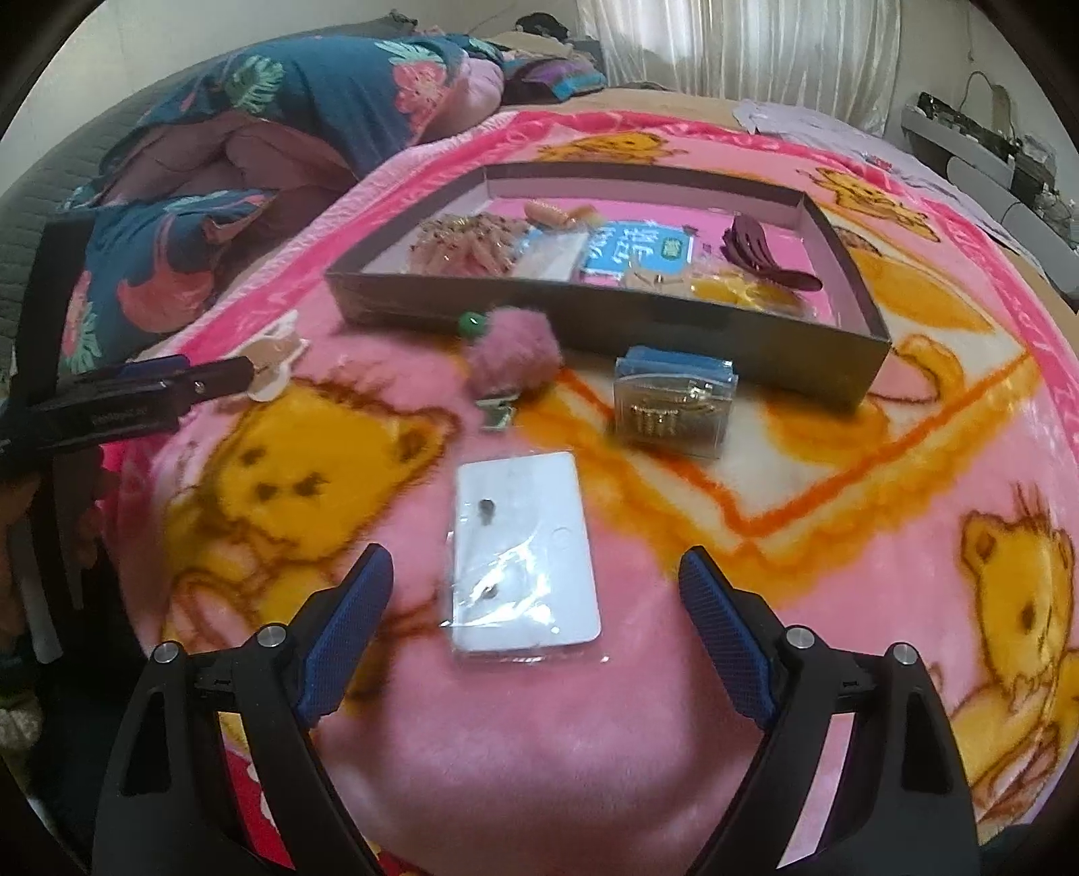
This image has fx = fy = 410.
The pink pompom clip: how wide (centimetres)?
roughly 3.7 centimetres
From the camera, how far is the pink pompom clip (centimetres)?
About 15.5 centimetres from the camera.
